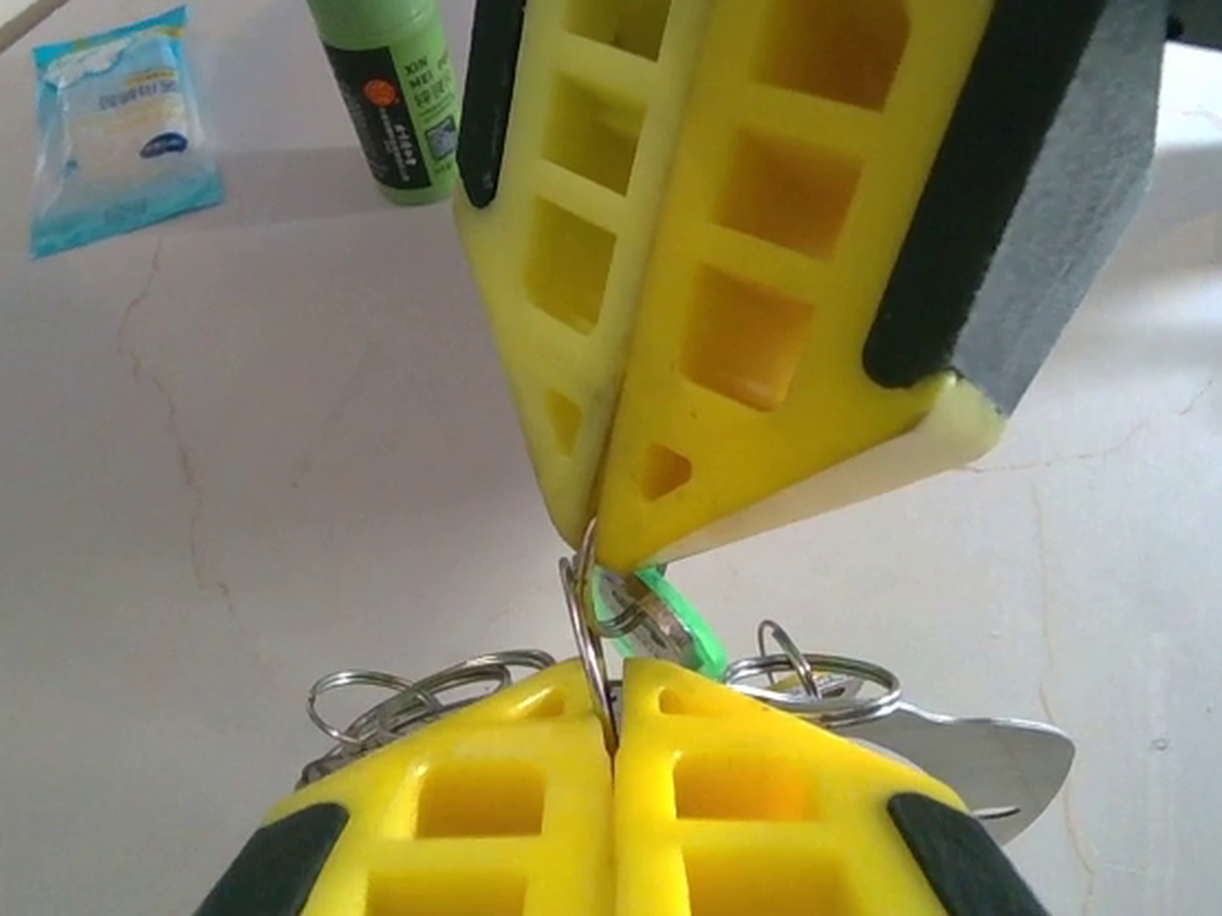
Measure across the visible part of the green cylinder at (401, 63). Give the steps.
Actual size ≈ 4.8 cm
Endpoints: (341, 87), (448, 46)
Apparent size = √((448 - 341)² + (87 - 46)²) = 115 px
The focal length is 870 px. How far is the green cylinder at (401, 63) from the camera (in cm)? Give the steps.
Distance from the camera = focal length × actual size / apparent size = 870 × 4.8 / 115 = 36.3 cm
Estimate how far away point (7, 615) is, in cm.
29.9
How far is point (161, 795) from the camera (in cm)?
25.9
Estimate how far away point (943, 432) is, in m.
0.06
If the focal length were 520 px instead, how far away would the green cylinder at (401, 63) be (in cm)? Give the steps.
Distance from the camera = focal length × actual size / apparent size = 520 × 4.8 / 115 = 21.7 cm
